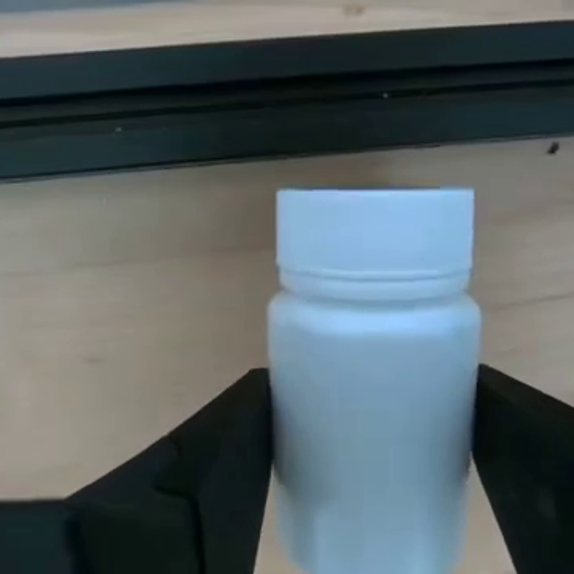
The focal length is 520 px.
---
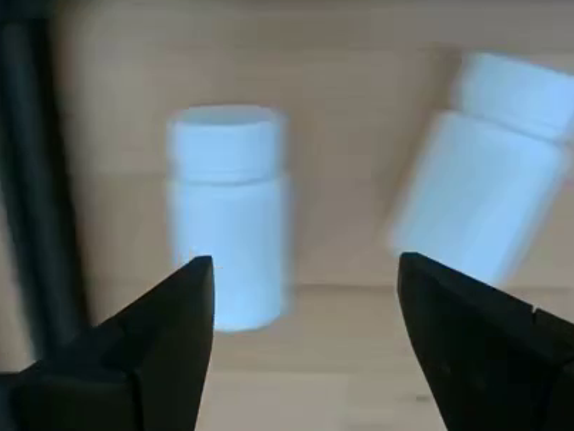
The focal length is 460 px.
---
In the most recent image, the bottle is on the right.
